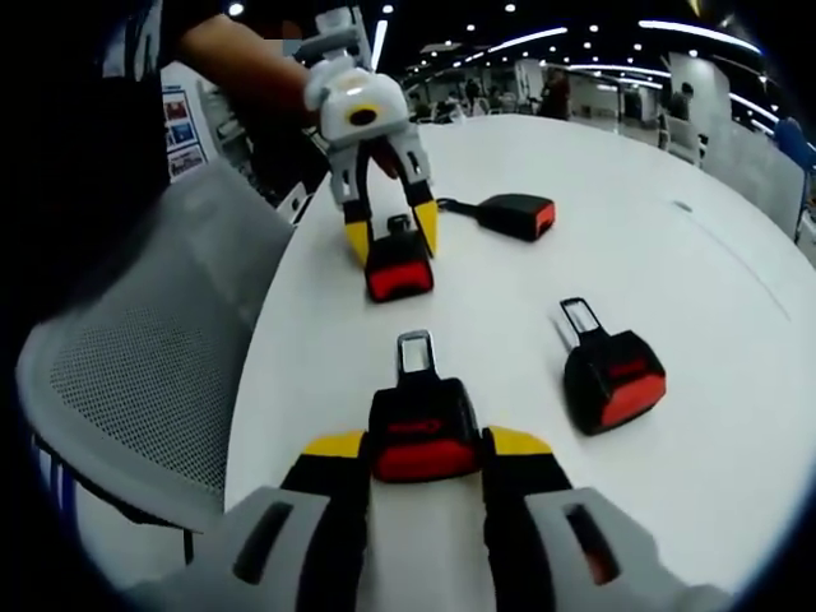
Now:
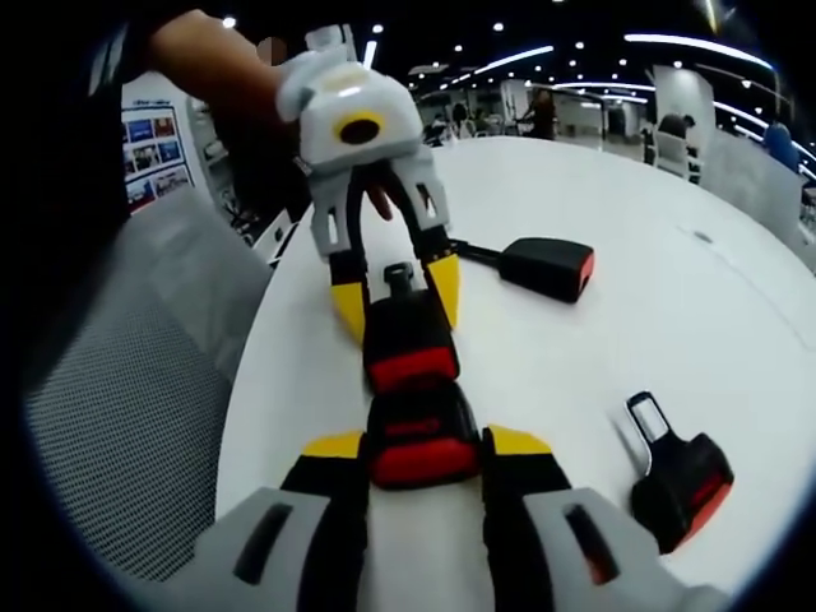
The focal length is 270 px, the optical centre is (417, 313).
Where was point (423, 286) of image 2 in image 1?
[414, 227]
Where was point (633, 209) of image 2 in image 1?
[616, 180]
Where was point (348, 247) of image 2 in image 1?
[357, 198]
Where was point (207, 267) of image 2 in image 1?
[239, 223]
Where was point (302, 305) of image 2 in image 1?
[320, 250]
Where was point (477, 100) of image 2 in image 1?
[491, 78]
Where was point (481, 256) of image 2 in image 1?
[464, 209]
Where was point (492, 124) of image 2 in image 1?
[506, 102]
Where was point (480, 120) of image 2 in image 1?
[493, 98]
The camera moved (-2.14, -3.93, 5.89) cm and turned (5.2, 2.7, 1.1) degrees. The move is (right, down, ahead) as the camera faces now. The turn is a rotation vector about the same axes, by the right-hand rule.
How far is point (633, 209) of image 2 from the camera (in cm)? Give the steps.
In image 1: (616, 180)
Lens distortion: too large to triangulate
Depth by eye ≈ 30.0 cm
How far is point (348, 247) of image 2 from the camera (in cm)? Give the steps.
In image 1: (357, 198)
Lens distortion: too large to triangulate
Depth by eye ≈ 17.2 cm
